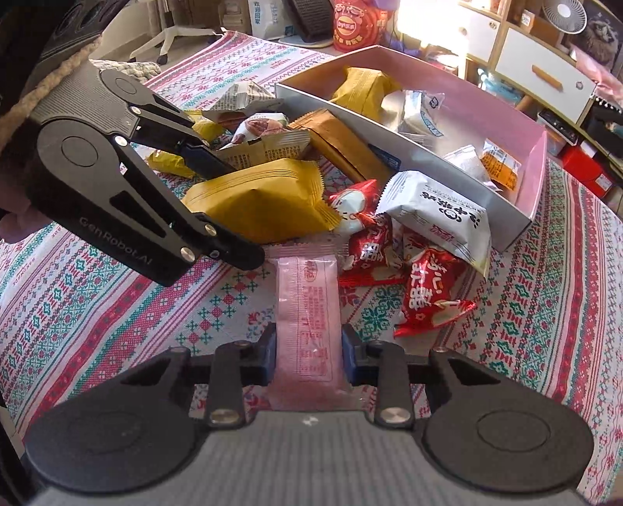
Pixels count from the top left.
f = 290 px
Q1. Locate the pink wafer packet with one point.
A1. [308, 311]

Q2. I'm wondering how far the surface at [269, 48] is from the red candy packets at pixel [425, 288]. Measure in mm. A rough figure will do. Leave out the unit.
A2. 463

